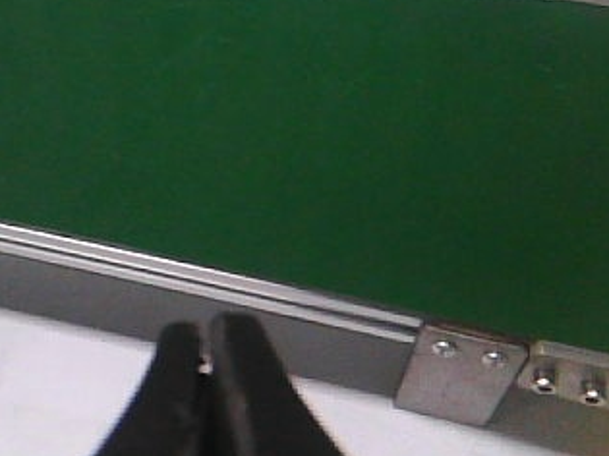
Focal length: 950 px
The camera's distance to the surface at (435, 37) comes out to 36.7 centimeters.
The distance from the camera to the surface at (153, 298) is 33.0 centimeters.
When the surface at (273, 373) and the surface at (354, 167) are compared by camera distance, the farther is the surface at (354, 167).
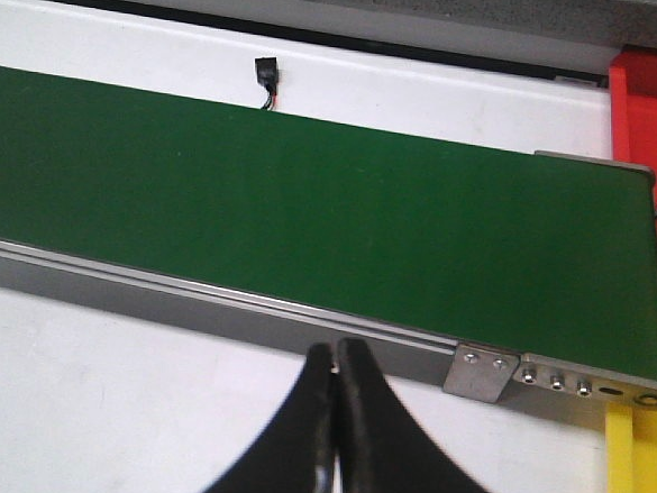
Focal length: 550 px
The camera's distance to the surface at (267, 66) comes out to 52.0 centimeters.
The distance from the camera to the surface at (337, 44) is 55.5 centimeters.
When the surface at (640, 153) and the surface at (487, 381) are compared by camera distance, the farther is the surface at (640, 153).
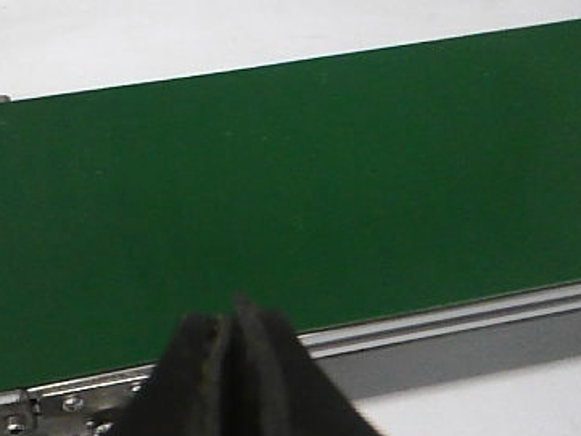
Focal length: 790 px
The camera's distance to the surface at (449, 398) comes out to 37.1 centimeters.
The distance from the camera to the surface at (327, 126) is 37.3 centimeters.
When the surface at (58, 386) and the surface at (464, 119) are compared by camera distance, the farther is the surface at (464, 119).
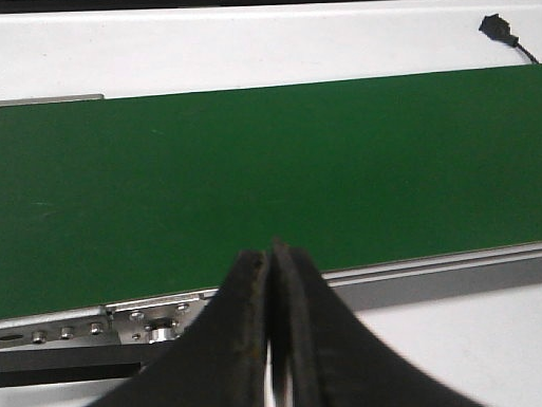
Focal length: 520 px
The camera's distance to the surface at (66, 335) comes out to 27.9 centimeters.
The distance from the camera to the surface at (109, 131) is 34.1 centimeters.
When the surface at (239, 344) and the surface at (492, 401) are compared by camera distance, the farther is the surface at (492, 401).
